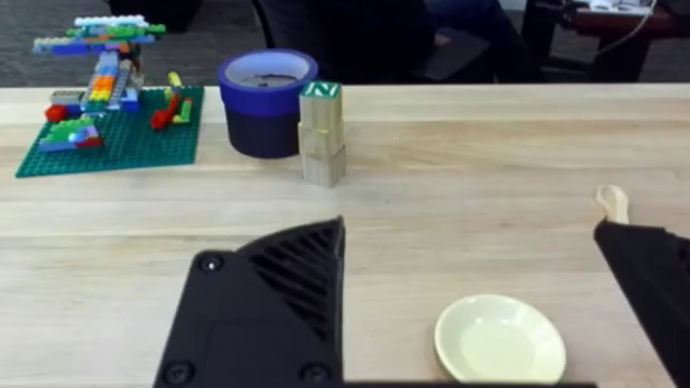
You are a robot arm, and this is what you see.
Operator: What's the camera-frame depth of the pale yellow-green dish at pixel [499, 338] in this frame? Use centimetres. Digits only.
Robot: 35.6
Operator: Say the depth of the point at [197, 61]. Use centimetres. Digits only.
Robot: 291.6
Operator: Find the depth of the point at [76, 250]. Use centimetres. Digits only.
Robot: 43.4
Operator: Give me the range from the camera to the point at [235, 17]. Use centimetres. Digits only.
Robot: 344.1
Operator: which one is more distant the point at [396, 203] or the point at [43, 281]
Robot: point at [396, 203]
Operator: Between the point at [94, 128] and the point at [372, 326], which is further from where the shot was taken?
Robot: point at [94, 128]
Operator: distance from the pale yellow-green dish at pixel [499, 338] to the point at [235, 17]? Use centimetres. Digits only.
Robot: 339.9
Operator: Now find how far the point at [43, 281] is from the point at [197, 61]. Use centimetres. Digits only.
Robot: 268.0
